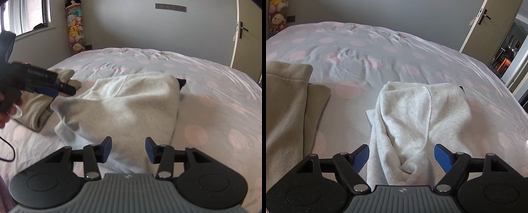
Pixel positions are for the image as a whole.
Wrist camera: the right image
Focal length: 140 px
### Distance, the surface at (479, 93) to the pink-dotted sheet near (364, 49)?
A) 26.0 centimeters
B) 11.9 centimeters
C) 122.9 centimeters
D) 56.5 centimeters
D

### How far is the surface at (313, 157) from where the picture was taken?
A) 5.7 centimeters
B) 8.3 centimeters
B

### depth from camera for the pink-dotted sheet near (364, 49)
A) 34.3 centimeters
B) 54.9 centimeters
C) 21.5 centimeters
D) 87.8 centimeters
B

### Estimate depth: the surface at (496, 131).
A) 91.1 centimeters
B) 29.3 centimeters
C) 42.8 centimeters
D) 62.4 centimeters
C

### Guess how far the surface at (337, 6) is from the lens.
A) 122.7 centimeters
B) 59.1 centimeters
A

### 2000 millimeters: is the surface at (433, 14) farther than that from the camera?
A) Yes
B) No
B

